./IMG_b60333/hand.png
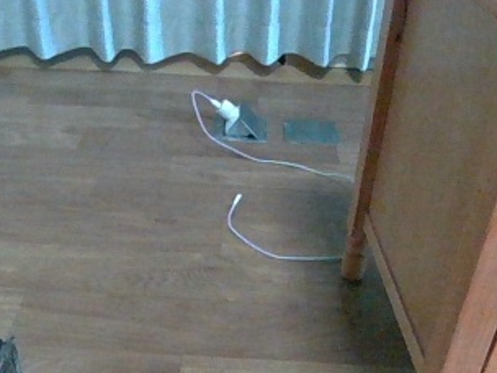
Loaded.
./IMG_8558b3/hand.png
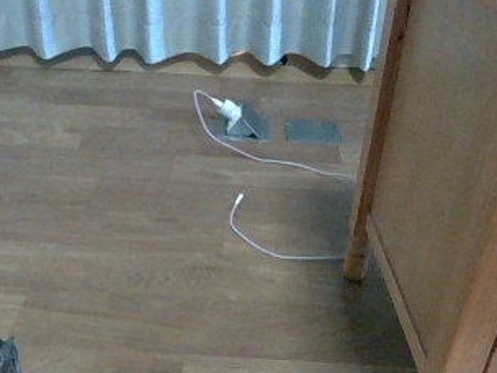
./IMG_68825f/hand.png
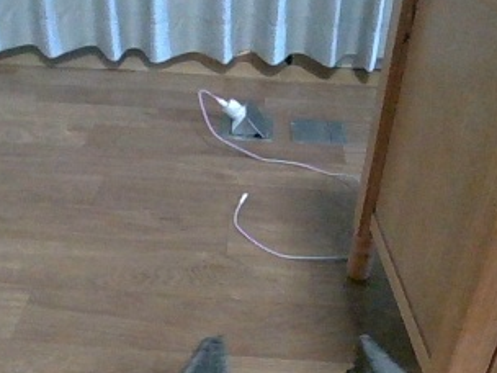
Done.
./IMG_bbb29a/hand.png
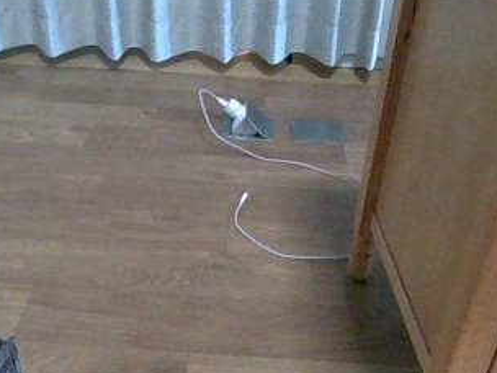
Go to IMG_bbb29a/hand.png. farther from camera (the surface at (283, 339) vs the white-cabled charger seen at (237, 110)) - the white-cabled charger seen at (237, 110)
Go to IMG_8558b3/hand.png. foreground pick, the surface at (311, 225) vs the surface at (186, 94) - the surface at (311, 225)
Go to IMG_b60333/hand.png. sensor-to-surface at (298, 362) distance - 0.856 metres
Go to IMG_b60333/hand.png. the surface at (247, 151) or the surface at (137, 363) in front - the surface at (137, 363)
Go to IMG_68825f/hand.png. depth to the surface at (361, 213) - 0.965 metres
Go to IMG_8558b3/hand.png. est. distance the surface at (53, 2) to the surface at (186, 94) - 0.435 metres
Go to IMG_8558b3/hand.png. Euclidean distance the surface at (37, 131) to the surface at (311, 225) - 0.660 metres
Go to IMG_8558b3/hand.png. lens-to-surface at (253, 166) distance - 1.336 metres
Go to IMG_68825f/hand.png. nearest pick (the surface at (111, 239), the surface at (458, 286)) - the surface at (458, 286)
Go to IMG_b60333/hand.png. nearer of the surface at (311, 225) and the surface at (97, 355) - the surface at (97, 355)
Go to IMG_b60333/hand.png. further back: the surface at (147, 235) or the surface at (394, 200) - the surface at (147, 235)
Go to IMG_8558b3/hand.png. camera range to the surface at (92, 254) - 1.040 metres
